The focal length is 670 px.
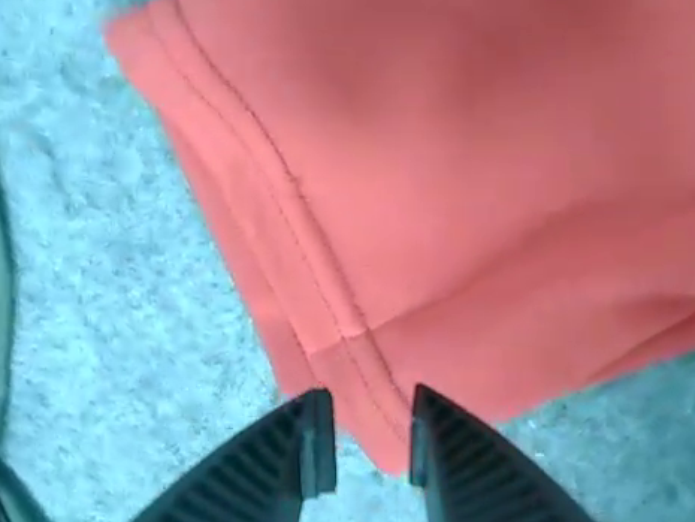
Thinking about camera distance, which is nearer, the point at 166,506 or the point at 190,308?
the point at 166,506

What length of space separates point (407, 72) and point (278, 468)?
10.0 cm

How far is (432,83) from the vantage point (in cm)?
16.3

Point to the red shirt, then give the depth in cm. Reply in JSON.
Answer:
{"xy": [526, 163], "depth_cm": 16.5}

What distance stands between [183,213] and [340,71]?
0.190 ft

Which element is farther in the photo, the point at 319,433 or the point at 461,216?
the point at 461,216

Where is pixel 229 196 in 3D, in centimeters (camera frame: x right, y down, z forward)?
(-3.1, -1.7, 18.2)

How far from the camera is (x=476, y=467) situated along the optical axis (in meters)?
0.102

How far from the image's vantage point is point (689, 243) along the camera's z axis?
0.540ft

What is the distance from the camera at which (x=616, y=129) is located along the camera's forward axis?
161 mm

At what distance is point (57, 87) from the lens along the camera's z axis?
17.7 centimetres

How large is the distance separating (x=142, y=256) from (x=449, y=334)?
8.8cm

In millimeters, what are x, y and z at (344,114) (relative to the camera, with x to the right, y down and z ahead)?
(-1, -36, 170)

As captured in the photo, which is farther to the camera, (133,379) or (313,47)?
(133,379)

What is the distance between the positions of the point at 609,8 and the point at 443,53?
3.9 centimetres

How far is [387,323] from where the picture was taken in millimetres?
181

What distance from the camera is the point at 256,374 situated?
20.5 cm

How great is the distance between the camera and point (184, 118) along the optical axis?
0.176m
